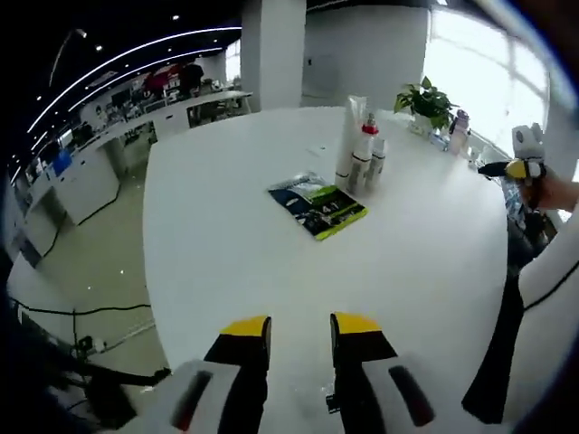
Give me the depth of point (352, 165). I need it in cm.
31.0cm
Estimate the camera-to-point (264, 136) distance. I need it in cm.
56.6cm
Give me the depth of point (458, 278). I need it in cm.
22.5cm
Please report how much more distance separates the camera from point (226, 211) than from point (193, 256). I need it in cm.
6.8cm
